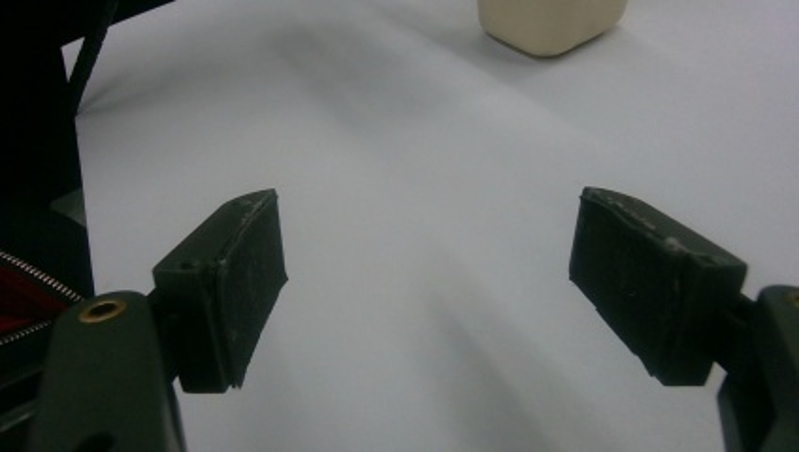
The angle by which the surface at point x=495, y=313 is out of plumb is 90 degrees.
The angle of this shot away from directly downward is 41 degrees.
